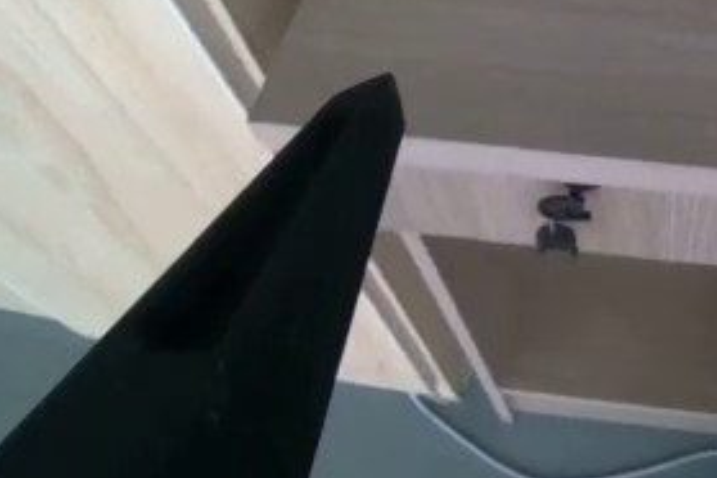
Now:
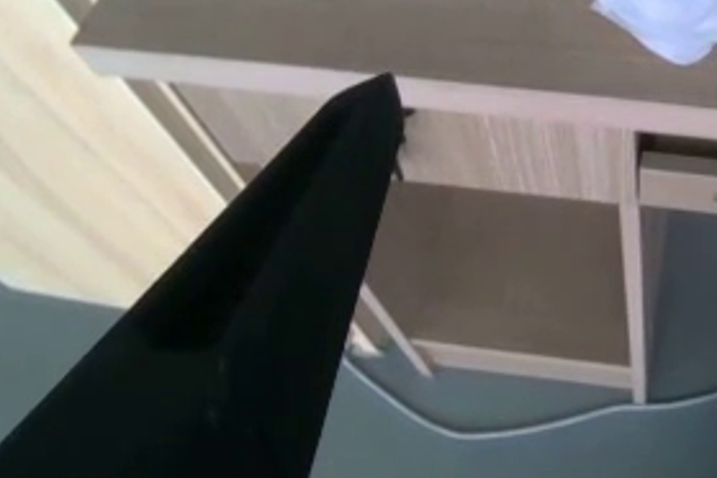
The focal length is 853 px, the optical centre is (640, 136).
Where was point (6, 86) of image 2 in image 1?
[136, 149]
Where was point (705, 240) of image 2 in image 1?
out of view
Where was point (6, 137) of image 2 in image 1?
[119, 196]
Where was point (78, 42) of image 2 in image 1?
[254, 119]
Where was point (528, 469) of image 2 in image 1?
out of view
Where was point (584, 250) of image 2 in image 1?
[673, 294]
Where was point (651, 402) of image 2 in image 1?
out of view
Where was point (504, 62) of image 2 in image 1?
[714, 142]
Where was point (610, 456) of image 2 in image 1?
out of view
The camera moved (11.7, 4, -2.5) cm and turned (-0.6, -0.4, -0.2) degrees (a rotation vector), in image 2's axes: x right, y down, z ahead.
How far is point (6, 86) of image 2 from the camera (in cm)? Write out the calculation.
Same point in image 1: (136, 149)
Lens distortion: too large to triangulate
Depth ≈ 62.5 cm
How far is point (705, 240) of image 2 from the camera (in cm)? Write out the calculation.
Same point in image 1: out of view, so can't triangulate
Depth ≈ 120.7 cm
